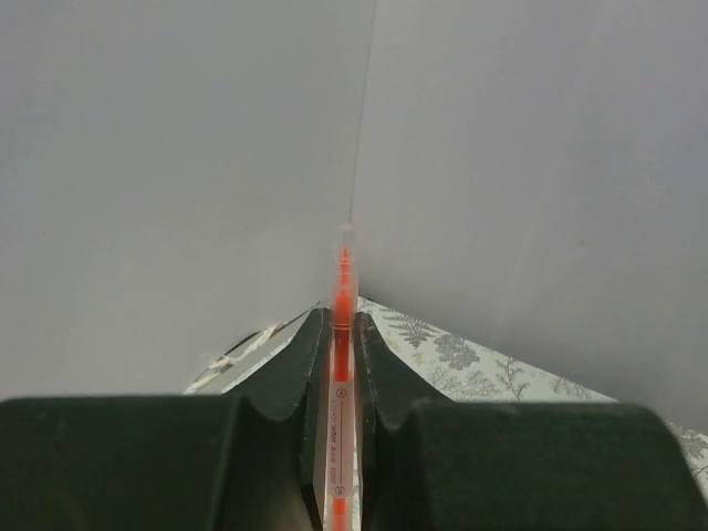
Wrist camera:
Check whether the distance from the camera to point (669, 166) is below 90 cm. yes
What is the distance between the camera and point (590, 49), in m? 0.425 m
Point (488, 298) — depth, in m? 0.570 m
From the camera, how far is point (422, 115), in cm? 53.7 cm
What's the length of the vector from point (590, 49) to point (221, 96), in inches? 14.2 in
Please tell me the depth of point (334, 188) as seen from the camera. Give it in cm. 58.6 cm
